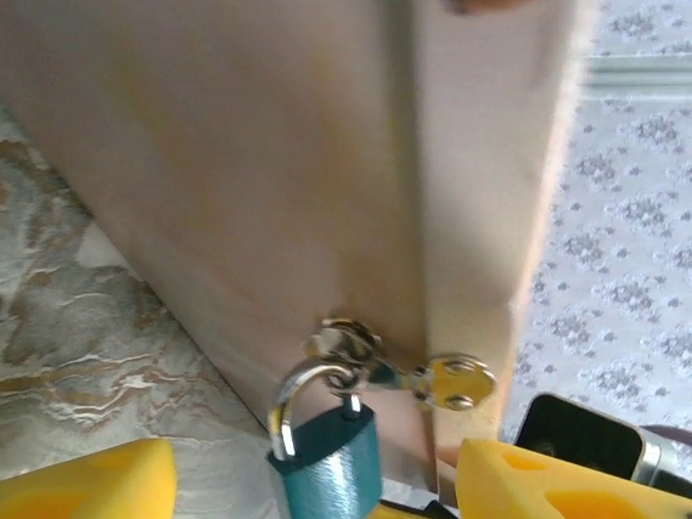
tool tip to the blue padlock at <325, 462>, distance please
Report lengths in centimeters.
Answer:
0.2 cm.
